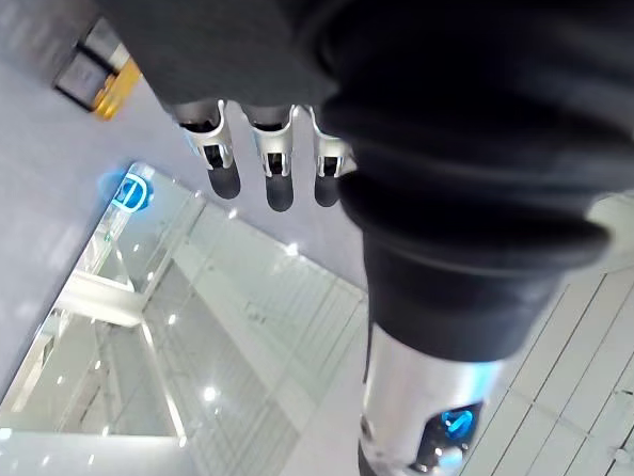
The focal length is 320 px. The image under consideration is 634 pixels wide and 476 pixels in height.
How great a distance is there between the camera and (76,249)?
0.42 m

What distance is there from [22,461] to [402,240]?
0.66 metres

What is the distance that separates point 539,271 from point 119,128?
47.1 cm

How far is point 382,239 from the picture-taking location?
6.4 cm

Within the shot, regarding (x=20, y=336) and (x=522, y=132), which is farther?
(x=20, y=336)

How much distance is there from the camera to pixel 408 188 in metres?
0.06

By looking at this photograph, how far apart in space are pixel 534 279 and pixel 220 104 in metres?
0.13

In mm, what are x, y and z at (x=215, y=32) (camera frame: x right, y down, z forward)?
(-25, -50, 82)

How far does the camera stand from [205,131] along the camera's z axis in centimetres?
14.6

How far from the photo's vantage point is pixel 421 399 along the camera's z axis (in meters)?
0.08

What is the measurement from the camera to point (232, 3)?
0.07 meters

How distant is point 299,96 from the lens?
9.2 centimetres

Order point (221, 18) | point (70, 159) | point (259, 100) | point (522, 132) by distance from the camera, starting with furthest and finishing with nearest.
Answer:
point (70, 159), point (259, 100), point (221, 18), point (522, 132)

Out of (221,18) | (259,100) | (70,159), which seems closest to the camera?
(221,18)

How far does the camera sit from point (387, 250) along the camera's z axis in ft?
0.22

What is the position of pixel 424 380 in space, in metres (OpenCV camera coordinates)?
(0.027, 0.035, 0.079)

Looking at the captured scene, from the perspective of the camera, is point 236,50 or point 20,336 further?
point 20,336

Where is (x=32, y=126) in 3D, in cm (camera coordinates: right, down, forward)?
(-30.8, -12.1, 35.7)

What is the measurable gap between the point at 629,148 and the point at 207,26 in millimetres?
89

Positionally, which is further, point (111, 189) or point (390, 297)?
point (111, 189)

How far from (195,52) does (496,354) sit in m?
0.10

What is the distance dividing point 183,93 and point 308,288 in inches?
24.53

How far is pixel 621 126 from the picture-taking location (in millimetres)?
52
